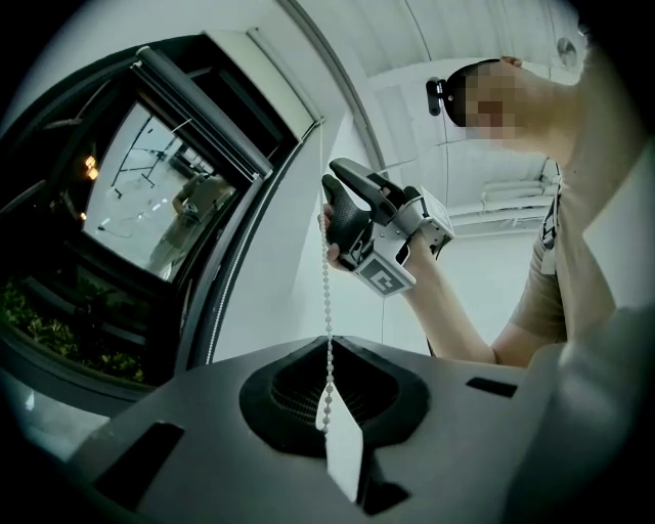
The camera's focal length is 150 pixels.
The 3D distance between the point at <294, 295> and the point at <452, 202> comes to 219 centimetres.
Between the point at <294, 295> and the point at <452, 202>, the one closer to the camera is the point at <294, 295>.
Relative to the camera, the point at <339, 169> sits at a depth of 18 centimetres.
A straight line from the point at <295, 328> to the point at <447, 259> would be 190 centimetres long.
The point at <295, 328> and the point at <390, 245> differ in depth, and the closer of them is the point at <390, 245>.
